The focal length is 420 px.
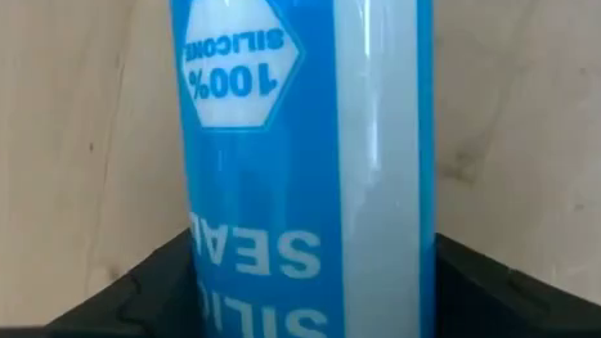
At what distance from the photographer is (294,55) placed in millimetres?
65

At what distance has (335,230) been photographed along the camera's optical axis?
0.222 feet

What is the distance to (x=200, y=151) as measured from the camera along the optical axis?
7.5 cm

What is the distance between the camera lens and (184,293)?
7.5 centimetres

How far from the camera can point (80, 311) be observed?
0.196 ft

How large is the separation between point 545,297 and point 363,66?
0.045m

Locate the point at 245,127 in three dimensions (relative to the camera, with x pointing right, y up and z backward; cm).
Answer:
(-0.9, 0.7, -6.9)

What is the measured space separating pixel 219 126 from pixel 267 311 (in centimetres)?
3.3

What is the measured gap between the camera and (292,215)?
6.8cm

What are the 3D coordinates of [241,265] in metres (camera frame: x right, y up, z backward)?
(-0.010, -0.017, -0.072)

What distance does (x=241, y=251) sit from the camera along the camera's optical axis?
7.1 centimetres

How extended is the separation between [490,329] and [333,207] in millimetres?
32

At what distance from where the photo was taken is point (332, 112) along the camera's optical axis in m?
0.066

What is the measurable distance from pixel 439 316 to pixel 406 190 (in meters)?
0.031

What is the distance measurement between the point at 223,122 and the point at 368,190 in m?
0.027

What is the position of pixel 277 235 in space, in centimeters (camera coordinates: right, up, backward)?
(-0.4, -1.1, -6.9)

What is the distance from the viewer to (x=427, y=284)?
2.97 inches
